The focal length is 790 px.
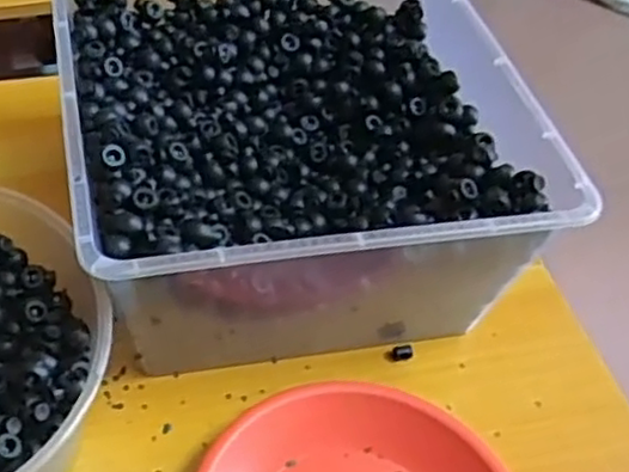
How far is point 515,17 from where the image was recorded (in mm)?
1700

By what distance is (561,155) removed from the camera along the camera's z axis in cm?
50.0

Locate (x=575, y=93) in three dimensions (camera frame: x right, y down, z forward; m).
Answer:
(0.518, -0.282, 1.683)

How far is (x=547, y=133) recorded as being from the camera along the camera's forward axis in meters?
0.511

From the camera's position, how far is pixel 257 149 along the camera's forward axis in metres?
0.561

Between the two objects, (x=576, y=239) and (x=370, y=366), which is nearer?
(x=370, y=366)

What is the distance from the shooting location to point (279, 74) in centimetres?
60.4

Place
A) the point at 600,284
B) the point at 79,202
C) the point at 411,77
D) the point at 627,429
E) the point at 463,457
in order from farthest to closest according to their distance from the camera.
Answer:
the point at 600,284
the point at 411,77
the point at 627,429
the point at 463,457
the point at 79,202

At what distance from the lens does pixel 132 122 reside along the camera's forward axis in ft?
1.689

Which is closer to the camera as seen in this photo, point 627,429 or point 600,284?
point 627,429

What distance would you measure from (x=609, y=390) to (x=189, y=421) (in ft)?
0.936

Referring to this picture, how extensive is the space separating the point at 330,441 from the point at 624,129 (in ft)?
4.399

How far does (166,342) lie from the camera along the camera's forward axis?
0.532 metres

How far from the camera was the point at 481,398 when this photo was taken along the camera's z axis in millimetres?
543

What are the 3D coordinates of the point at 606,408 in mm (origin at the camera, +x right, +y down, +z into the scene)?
(195, 117, 551)

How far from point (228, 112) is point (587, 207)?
24.7 centimetres

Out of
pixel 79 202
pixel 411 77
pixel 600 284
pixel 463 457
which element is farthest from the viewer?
pixel 600 284

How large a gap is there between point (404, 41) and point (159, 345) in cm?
30.2

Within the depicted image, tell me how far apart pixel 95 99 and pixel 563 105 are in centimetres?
136.3

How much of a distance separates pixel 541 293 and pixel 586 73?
1173 millimetres

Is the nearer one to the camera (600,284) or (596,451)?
(596,451)

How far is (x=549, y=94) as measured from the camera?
1722 mm

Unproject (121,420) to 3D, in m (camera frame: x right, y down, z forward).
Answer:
(-0.125, 0.119, 0.494)
